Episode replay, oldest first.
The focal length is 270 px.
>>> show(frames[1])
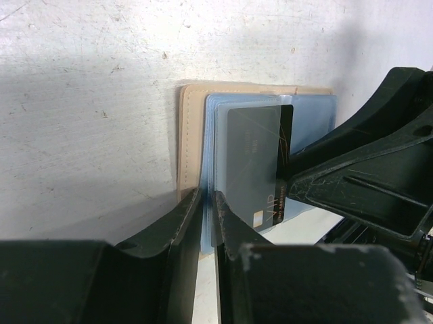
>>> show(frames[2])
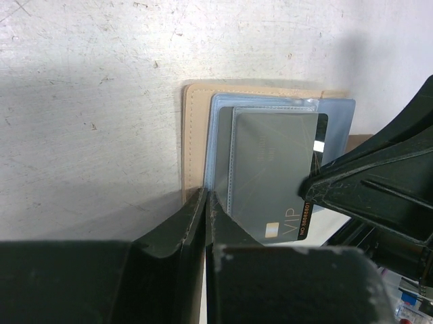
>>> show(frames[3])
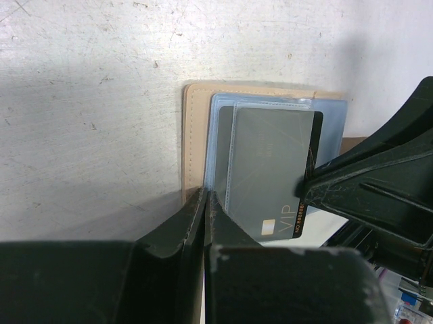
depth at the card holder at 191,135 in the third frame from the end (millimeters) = 139
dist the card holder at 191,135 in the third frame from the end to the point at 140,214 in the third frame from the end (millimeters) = 48
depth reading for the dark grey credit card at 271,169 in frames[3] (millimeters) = 159
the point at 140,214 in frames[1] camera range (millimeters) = 132
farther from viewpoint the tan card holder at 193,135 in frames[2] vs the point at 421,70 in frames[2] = point at 421,70 in frames[2]
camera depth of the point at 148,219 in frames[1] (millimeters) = 136
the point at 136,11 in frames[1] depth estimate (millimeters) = 111
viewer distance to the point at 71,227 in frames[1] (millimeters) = 111
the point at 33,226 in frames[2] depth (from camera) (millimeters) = 101
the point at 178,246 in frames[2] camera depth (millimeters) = 72
